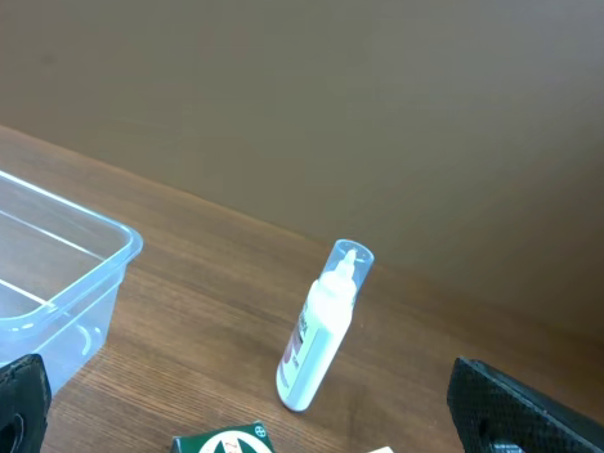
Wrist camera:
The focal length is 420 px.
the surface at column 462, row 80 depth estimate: 529 millimetres.
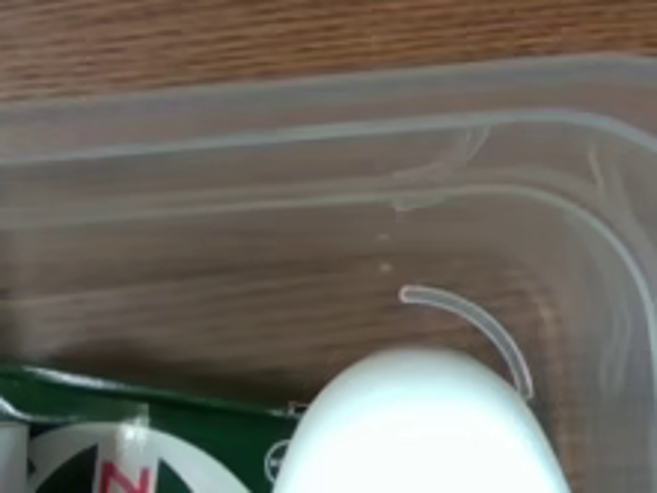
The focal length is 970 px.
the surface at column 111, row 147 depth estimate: 185 millimetres.
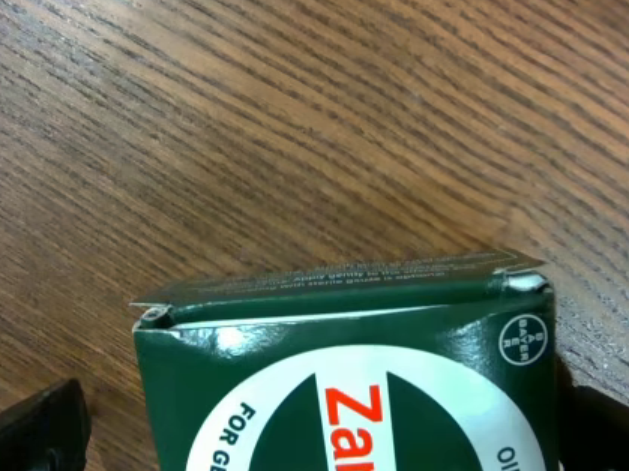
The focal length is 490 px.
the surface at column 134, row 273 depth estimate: 98 millimetres.
